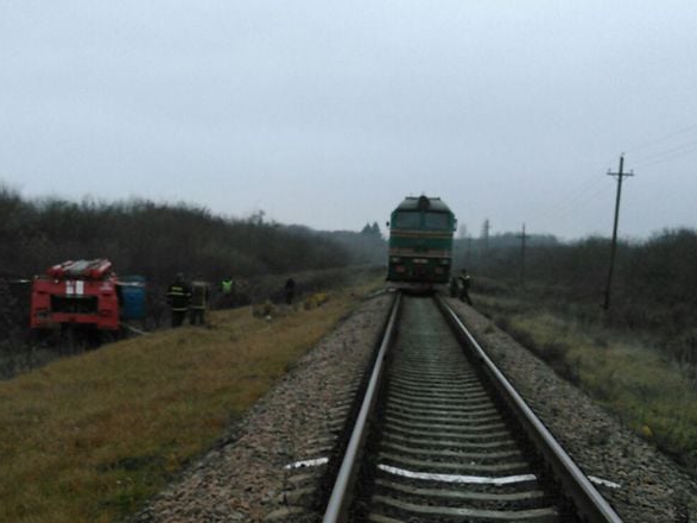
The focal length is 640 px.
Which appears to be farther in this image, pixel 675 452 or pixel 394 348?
pixel 394 348

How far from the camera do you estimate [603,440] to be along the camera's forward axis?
6.36 m

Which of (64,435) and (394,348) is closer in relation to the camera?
(64,435)

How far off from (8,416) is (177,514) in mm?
5463

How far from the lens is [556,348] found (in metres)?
13.8

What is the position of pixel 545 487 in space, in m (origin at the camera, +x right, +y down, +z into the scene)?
(1.44, 1.66, 4.69)

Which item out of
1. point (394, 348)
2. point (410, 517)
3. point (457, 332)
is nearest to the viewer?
point (410, 517)

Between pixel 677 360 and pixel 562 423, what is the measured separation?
36.8 ft

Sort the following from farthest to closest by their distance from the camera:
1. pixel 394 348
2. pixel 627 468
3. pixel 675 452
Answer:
1. pixel 394 348
2. pixel 675 452
3. pixel 627 468

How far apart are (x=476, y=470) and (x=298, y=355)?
6585 millimetres

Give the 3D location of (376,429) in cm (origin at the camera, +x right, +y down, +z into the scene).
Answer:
(26, 154, 587)

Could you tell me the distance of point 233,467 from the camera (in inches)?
208

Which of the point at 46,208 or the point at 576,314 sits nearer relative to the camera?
the point at 576,314

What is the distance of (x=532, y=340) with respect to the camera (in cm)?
1507

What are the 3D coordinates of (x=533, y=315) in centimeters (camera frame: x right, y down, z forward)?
(697, 204, 2410)

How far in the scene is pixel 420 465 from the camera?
523 centimetres

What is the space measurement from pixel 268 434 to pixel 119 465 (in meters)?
1.37

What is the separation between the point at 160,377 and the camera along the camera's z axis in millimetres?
10796

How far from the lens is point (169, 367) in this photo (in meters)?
11.8

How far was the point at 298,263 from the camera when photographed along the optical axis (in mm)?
70258

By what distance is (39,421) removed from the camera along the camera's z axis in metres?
8.38

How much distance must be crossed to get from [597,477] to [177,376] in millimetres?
7253

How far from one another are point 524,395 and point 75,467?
5211 millimetres
